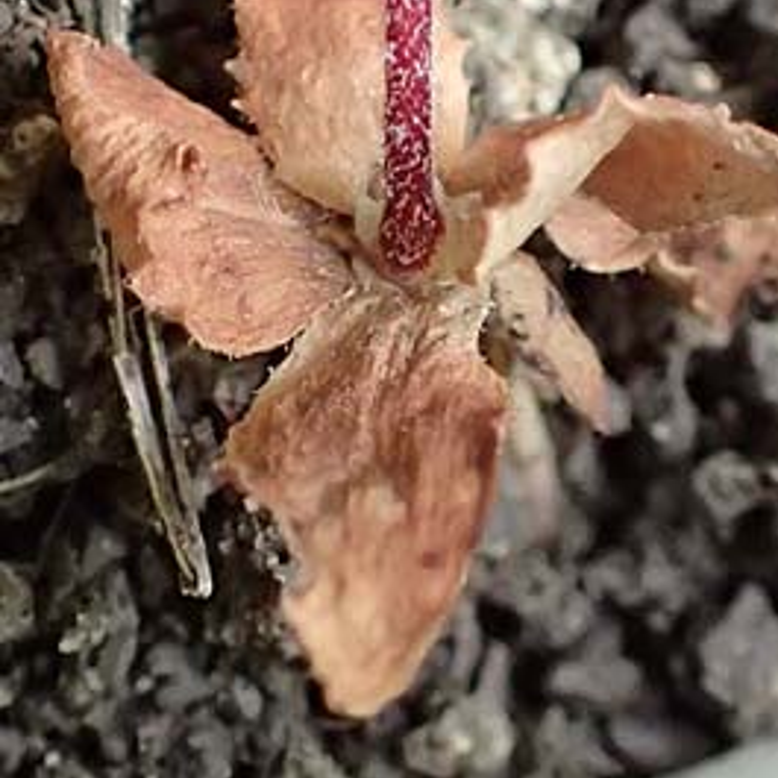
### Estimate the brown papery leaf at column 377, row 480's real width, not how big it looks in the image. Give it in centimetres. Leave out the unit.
0.7

